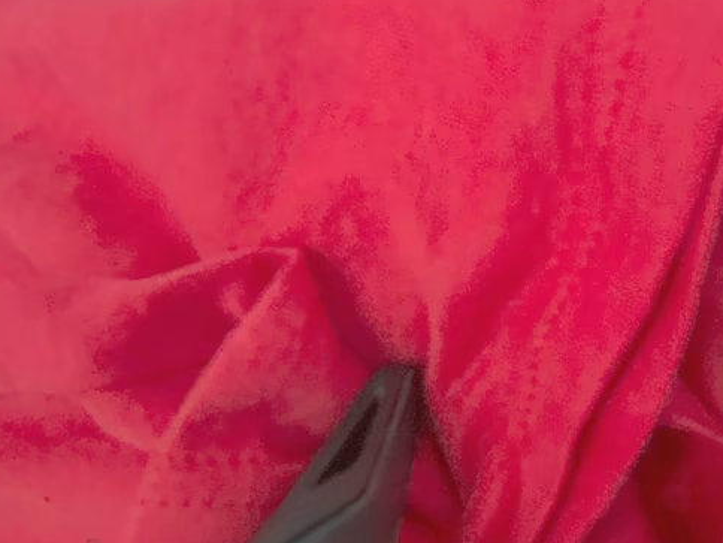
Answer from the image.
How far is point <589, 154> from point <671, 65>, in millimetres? Approx. 14 millimetres.
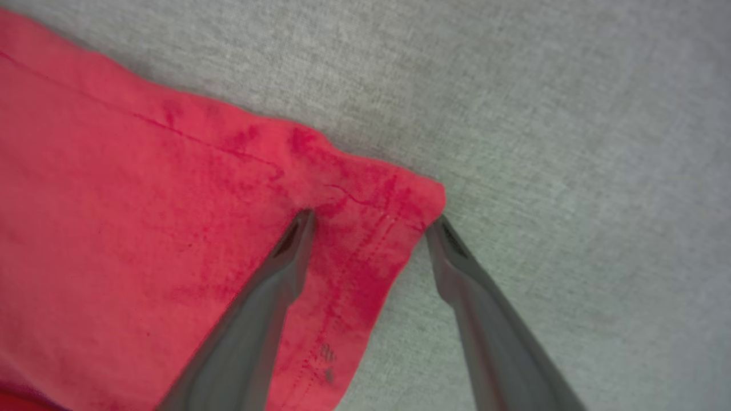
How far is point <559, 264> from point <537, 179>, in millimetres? Approx. 35 millimetres.
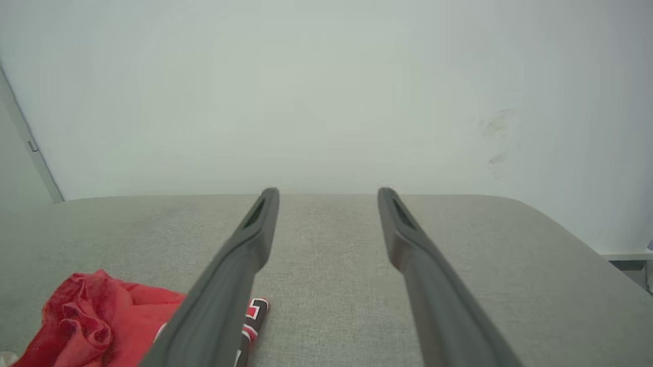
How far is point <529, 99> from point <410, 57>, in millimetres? Approx. 297 millimetres.
